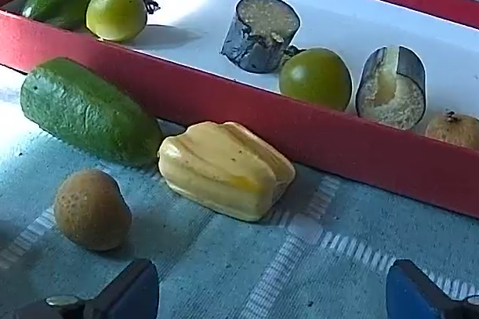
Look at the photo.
To bring the small cucumber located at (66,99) over to the small brown round fruit located at (92,215), does the robot need to move it down or up in the image? Answer: down
Fingers open to 10 millimeters. Is the small cucumber too wide for them? Answer: yes
Which way, right or left, should the small brown round fruit located at (92,215) be shifted to be centred horizontally in the image? Answer: right
